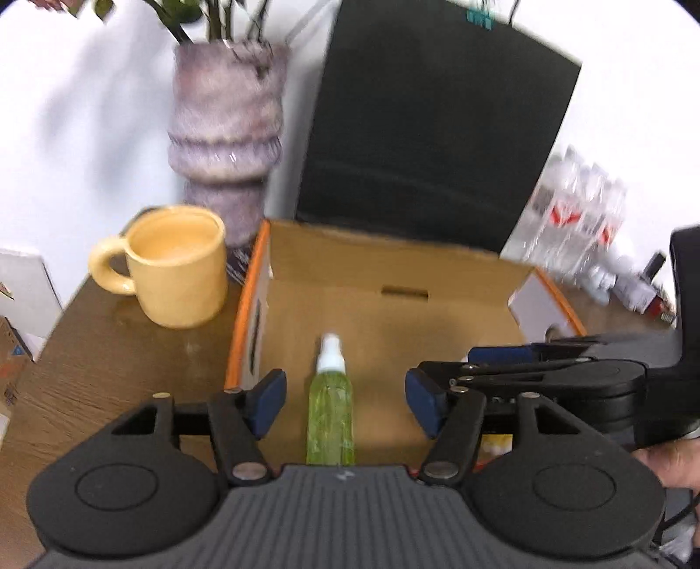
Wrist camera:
Please report the distance between the lens and the point at 117,366. Use centimeters. Answer in JSON.

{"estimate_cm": 22.6}

please estimate depth for the point at 365,331
Use centimeters. Answer in JSON.

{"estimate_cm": 31.8}

Is the point at 89,197 less than 20 cm away from where the picture was taken? Answer in JSON.

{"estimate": false}

Judging from the image, how far is the point at 365,331 from the point at 89,197 (centimeters)? Answer in JSON.

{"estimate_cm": 50.5}

